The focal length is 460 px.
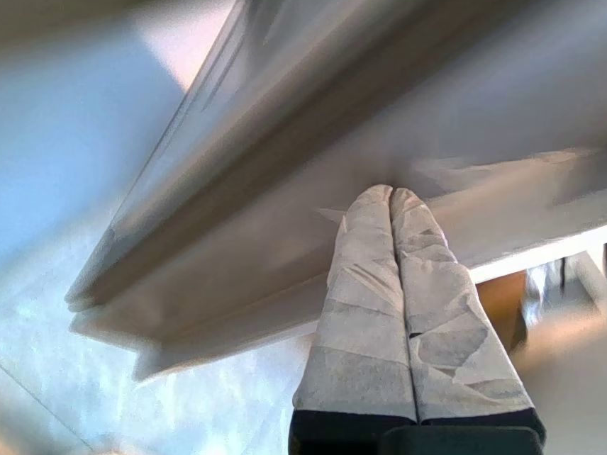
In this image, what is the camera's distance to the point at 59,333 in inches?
40.04

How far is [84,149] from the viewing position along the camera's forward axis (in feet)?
2.134

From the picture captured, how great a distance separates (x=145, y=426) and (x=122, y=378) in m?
0.114

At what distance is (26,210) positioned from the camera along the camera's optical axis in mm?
701

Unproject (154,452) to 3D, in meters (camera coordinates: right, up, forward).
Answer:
(-0.321, -0.486, 1.032)

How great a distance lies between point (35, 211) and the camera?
2.417ft

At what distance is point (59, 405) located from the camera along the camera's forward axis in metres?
0.970

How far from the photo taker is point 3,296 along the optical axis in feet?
3.231

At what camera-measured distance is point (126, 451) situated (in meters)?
1.003

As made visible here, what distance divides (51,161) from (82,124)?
0.244 ft

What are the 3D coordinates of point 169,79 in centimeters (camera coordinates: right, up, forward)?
(-18.9, 20.9, 67.4)

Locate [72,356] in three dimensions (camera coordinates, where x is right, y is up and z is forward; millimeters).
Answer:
(-481, -269, 1016)

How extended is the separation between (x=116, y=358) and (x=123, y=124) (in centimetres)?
58.7

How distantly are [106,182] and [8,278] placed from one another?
292 mm

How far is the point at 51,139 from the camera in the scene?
542 mm

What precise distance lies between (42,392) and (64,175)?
0.516 meters

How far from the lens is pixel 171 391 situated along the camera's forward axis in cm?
109.4

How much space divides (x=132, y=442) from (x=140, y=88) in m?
0.764
